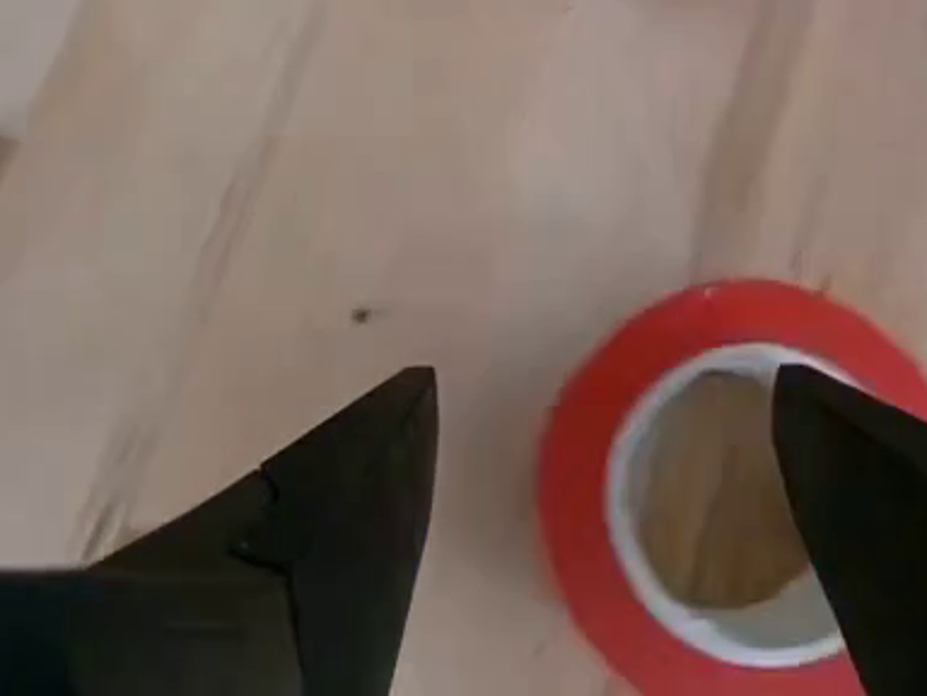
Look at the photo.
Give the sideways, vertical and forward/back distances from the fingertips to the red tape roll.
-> 1.5 centimeters to the right; 0.8 centimeters up; 0.7 centimeters forward
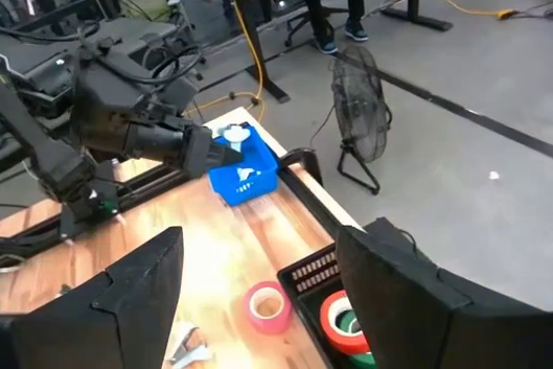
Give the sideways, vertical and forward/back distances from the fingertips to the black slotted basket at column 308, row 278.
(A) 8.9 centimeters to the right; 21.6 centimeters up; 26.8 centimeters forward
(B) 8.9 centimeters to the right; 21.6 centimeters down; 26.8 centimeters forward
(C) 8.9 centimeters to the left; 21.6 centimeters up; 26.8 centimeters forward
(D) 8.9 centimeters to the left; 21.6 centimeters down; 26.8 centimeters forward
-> (B)
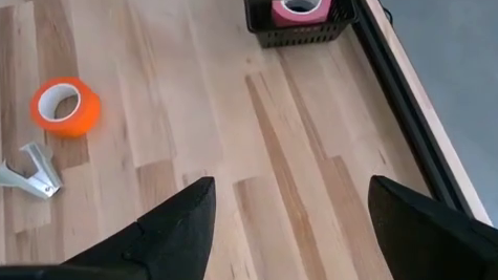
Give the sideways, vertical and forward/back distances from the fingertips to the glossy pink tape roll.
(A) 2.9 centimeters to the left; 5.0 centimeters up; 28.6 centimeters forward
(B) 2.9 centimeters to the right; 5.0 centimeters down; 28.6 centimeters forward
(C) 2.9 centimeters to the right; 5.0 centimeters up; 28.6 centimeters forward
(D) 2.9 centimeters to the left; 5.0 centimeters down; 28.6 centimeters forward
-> (C)
